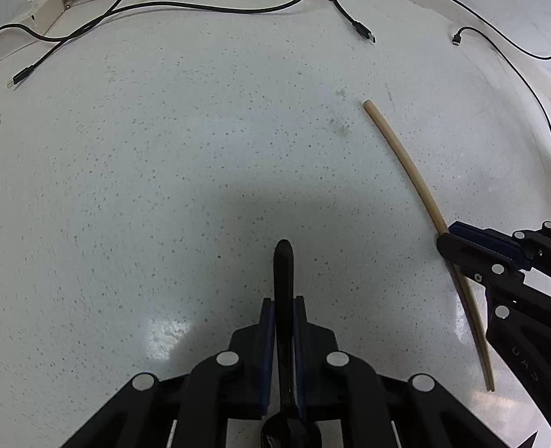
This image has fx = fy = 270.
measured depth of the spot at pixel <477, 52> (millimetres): 240
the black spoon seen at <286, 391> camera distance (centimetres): 10.6
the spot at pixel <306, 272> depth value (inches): 5.6
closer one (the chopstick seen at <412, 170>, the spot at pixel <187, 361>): spot at pixel <187, 361>
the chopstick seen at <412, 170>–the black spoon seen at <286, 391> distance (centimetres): 15.6
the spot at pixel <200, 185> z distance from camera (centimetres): 14.4
